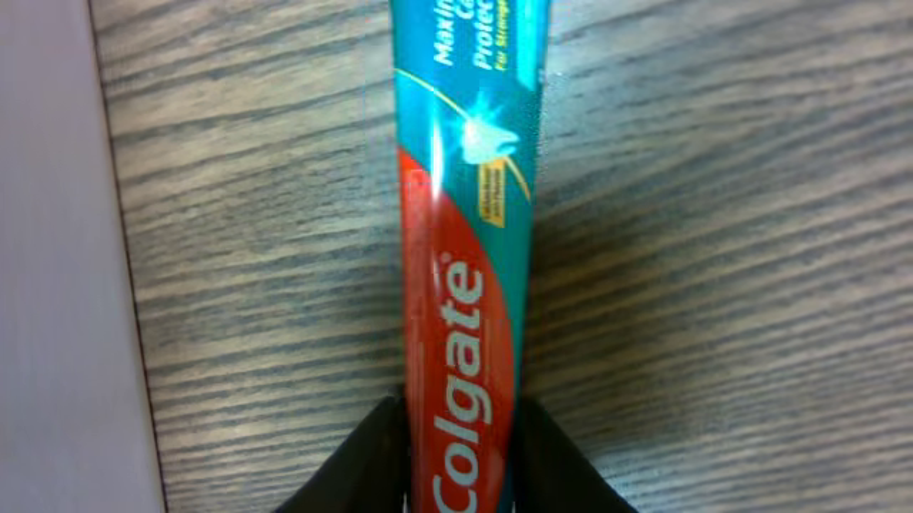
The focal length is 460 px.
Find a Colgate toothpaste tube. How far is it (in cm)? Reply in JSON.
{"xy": [467, 42], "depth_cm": 7.5}
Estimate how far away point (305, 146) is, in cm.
10.1
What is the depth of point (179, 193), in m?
0.105
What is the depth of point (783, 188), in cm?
9.1
